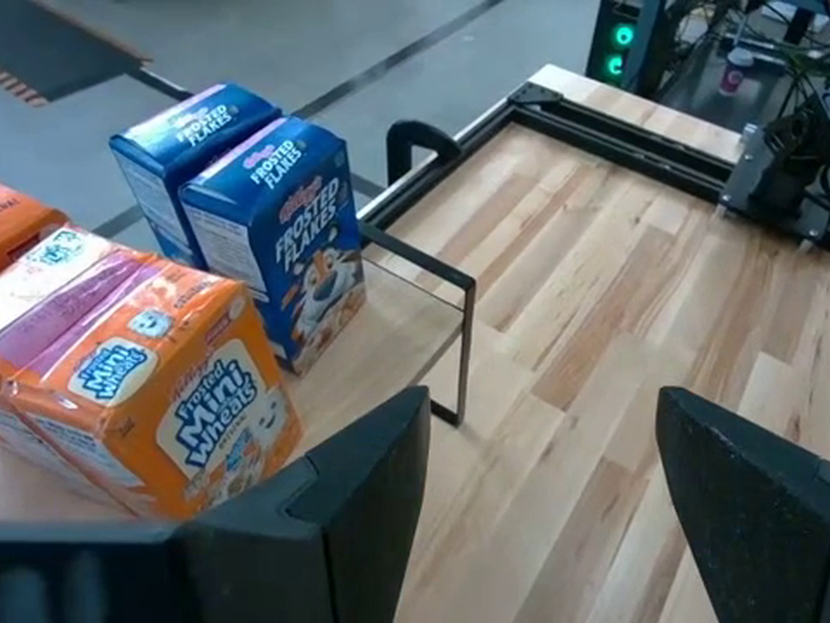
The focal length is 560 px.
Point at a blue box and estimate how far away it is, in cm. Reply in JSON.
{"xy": [175, 144], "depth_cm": 26.2}
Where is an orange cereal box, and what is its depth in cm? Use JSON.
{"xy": [153, 391], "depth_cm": 18.9}
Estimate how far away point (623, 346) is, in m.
0.55
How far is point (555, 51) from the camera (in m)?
2.87
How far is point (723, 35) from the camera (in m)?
2.46
